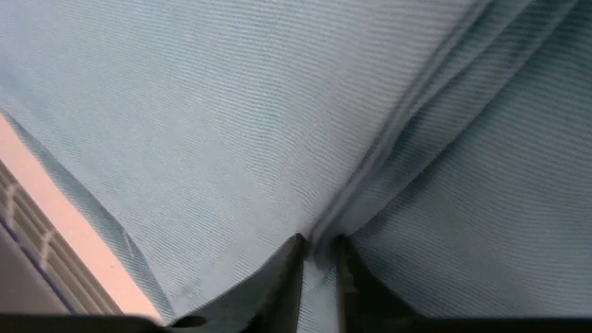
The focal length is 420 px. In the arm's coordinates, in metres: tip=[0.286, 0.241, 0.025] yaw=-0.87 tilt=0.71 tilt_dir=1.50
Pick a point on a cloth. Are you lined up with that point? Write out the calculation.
Cloth: pixel (455, 104)
Where the gripper would land, going straight down: (319, 247)
Error right in the image ≈ 0.043 m
Error up in the image ≈ 0.055 m
Image right, in the arm's axes = (cos(yaw), sin(yaw)) = (cos(-0.87), sin(-0.87)) = (0.645, -0.764)
Image up, in the arm's axes = (-sin(yaw), cos(yaw)) = (0.764, 0.645)
Move = error right × image right + error up × image up = 0.043 × (0.645, -0.764) + 0.055 × (0.764, 0.645) = (0.070, 0.003) m
Target = tip + move = (0.286, 0.241) + (0.070, 0.003) = (0.356, 0.244) m
Distance to move = √(0.070² + 0.003²) = 0.070 m
Lined up (within 0.02 m)? 0.070 ≥ 0.02, so no
